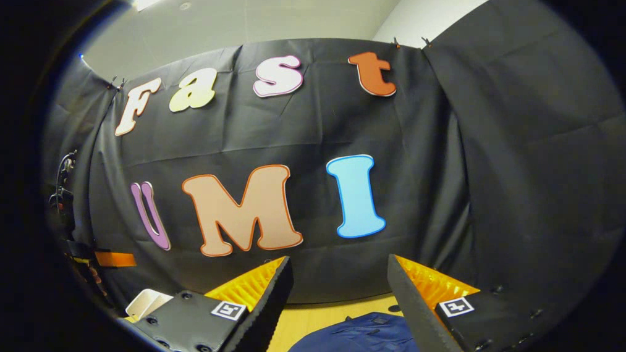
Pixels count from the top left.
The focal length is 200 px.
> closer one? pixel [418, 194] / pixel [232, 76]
pixel [418, 194]
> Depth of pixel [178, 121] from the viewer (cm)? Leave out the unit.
63.1
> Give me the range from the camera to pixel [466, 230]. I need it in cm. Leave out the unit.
54.6
